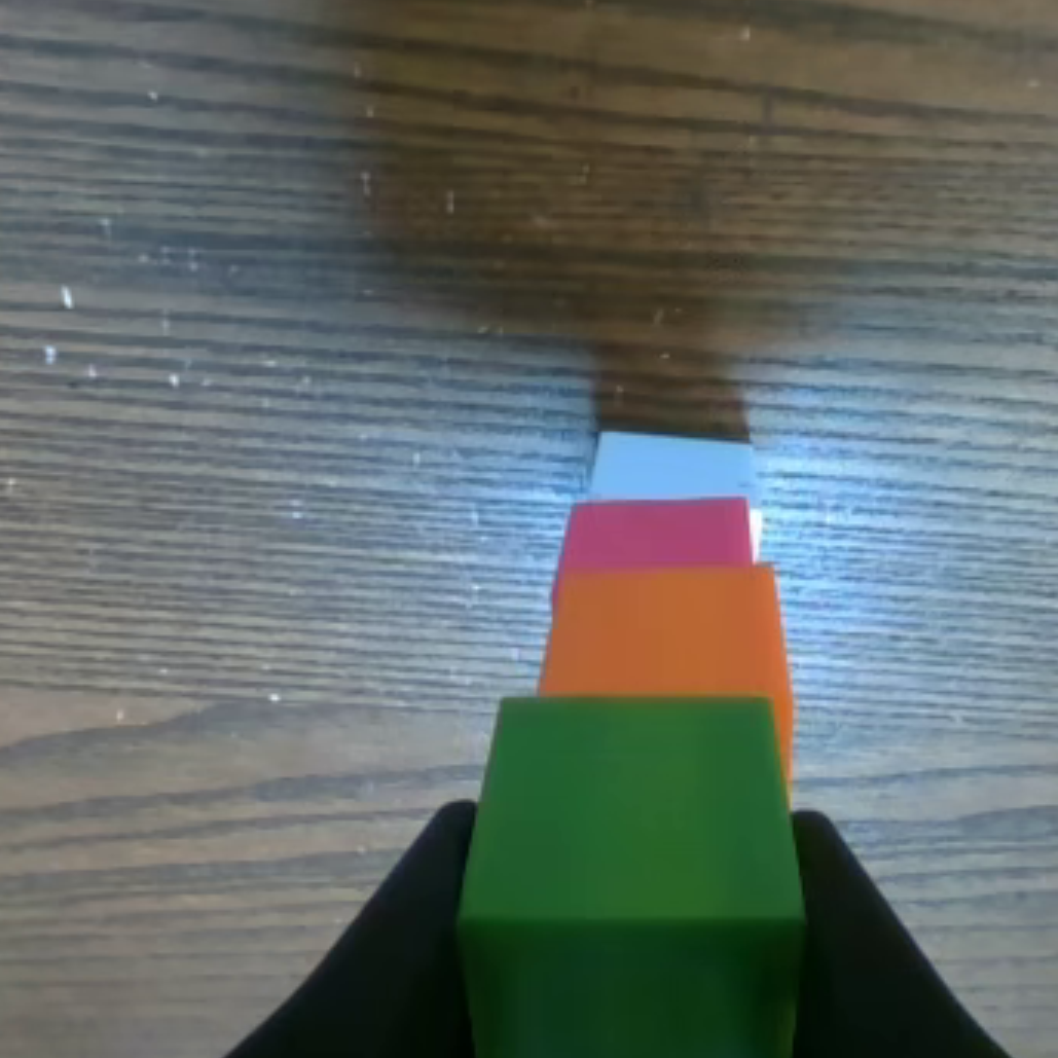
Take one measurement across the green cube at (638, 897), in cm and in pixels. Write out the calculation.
True span ≈ 2.5 cm
Endpoints: (464, 897), (800, 897)
Span in pixels = 800 − 464 = 336 px
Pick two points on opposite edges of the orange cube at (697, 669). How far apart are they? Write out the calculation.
True span ≈ 2.6 cm
Endpoints: (544, 669), (788, 669)
Span in pixels = 788 − 544 = 244 px
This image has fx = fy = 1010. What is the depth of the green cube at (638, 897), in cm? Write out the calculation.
Distance from the camera = focal length × true span ÷ span in pixels = 1010 × 2.5 ÷ 336 = 7.5 cm
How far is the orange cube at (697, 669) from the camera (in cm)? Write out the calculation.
Distance from the camera = focal length × true span ÷ span in pixels = 1010 × 2.6 ÷ 244 = 10.8 cm
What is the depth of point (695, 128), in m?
0.148
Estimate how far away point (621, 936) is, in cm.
7.4
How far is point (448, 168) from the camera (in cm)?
15.1
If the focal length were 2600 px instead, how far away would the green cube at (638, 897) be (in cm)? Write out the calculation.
Distance from the camera = focal length × true span ÷ span in pixels = 2600 × 2.5 ÷ 336 = 19.3 cm
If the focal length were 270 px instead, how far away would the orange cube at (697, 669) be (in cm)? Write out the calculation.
Distance from the camera = focal length × true span ÷ span in pixels = 270 × 2.6 ÷ 244 = 2.9 cm
